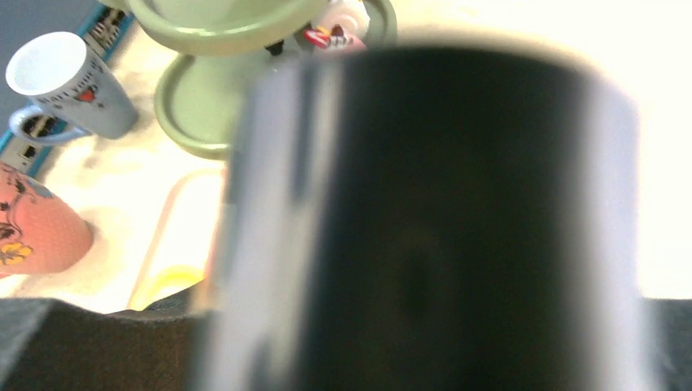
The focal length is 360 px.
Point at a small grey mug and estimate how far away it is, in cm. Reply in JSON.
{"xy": [59, 73], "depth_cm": 30.0}
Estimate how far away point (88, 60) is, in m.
0.305
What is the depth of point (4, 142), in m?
0.330
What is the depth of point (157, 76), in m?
0.404
